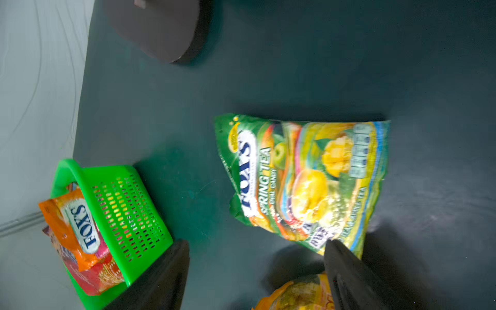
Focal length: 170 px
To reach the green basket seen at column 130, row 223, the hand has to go left.
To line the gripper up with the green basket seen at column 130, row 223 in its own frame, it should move 21.2 centimetres to the left and 14.8 centimetres down.
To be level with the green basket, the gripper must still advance 15.4 centimetres.
